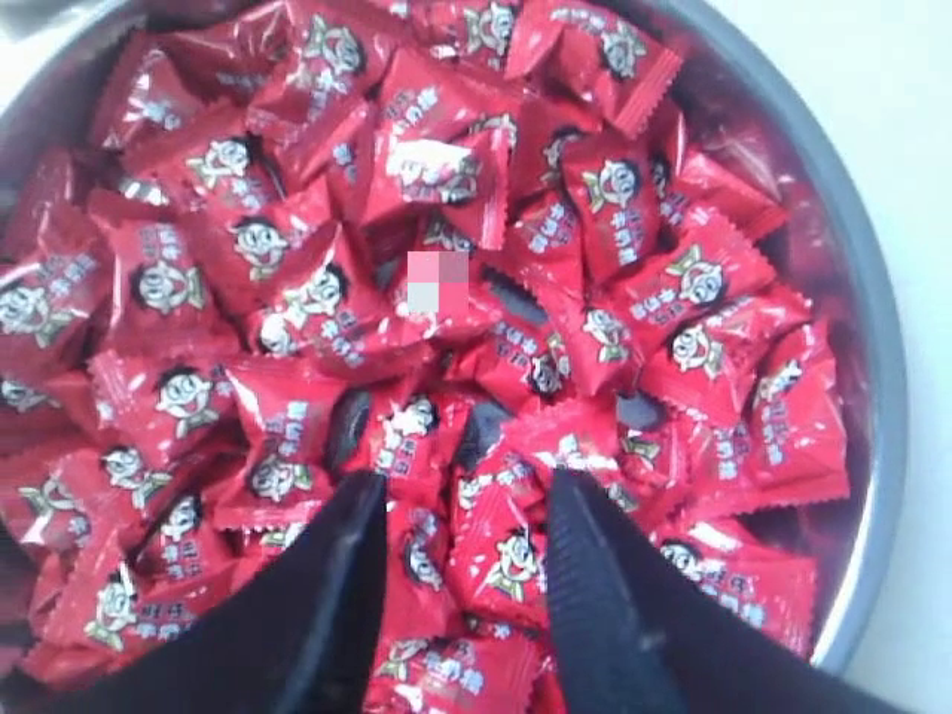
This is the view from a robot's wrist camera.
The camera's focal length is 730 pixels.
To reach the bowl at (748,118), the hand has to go right.
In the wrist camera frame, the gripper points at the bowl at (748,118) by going up.
